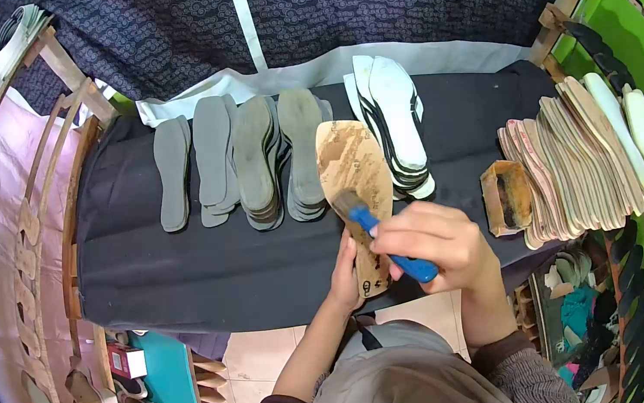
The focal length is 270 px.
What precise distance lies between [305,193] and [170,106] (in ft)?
1.713

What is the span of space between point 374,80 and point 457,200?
271mm

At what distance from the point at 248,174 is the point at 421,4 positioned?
60.2 cm

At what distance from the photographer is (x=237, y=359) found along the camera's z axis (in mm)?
1200

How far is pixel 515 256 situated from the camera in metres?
0.410

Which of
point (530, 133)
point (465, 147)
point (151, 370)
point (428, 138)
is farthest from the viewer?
point (151, 370)

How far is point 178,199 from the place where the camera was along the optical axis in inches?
18.20

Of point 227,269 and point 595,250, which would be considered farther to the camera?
point 595,250

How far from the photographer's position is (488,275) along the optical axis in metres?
0.209

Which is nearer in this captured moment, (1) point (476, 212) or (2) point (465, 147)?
(1) point (476, 212)

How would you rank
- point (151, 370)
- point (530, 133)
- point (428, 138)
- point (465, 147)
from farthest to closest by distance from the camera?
point (151, 370) > point (428, 138) > point (465, 147) > point (530, 133)

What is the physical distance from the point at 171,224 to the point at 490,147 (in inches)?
26.29

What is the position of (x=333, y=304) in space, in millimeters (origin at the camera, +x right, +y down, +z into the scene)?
(13, 141, 344)

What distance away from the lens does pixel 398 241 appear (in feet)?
0.616

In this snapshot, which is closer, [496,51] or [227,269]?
[227,269]

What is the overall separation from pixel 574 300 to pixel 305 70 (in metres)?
1.109

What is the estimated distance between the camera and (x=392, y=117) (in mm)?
419

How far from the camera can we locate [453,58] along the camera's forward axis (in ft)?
2.309

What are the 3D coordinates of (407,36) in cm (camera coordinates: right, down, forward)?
(22.9, -46.9, 61.8)

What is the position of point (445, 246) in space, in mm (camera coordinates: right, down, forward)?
(88, 33, 176)

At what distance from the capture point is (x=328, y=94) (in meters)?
0.529

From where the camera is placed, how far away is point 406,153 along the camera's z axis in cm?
39.4

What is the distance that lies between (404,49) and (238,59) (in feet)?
1.604
